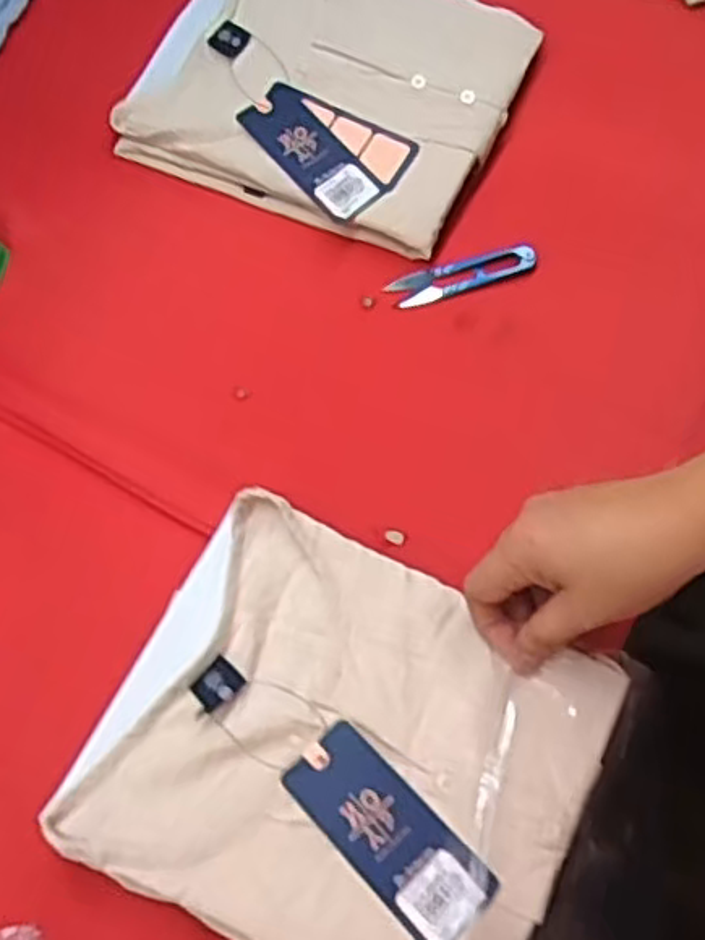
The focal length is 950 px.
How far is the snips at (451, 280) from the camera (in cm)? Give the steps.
Endpoints: (385, 293), (534, 248)
Actual size ≈ 10.7 cm
Apparent size = √((534 − 385)² + (293 − 248)²) = 156 px
Distance from the camera = focal length × actual size ÷ apparent size = 950 × 10.7 ÷ 156 = 65.2 cm
